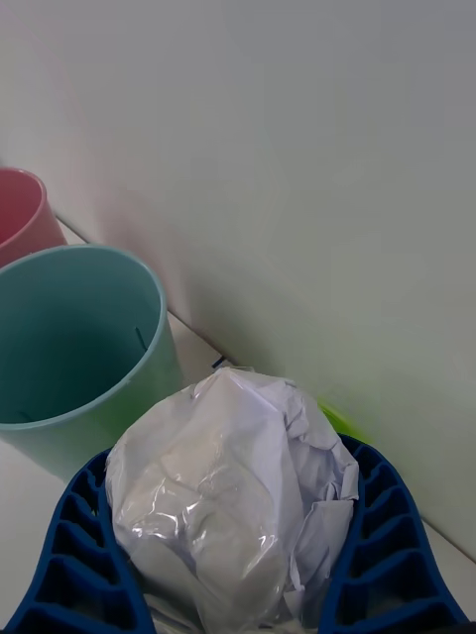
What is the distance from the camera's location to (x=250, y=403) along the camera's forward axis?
0.102 m

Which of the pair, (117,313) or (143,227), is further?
(143,227)

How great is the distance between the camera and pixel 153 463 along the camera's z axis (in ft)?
0.317

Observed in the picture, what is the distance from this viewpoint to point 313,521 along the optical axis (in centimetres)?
8.8

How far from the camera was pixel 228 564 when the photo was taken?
0.260 feet

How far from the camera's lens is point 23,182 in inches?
16.63

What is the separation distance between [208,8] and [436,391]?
29.9cm

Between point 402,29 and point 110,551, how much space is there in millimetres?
228

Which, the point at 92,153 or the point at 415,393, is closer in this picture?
the point at 415,393

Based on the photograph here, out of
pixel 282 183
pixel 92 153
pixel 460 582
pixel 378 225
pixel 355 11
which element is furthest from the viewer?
pixel 92 153

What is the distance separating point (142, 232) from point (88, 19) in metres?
0.220

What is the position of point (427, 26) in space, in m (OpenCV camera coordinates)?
(0.084, -0.127, 0.167)

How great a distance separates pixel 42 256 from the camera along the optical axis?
0.331 metres

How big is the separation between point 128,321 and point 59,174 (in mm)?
340

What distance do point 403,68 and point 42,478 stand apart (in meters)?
0.486

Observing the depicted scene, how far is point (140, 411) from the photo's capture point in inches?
11.04

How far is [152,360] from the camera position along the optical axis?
26.7 centimetres

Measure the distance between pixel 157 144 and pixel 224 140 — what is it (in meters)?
0.097

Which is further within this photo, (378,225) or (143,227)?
(143,227)

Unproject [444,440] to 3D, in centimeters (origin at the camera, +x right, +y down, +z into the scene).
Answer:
(16.8, 9.6, 30.8)

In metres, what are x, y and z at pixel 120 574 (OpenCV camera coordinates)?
(-0.023, 0.052, 0.079)

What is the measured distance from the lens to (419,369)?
283 mm

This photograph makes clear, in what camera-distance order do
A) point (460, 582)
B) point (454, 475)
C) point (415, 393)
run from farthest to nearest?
point (460, 582)
point (454, 475)
point (415, 393)
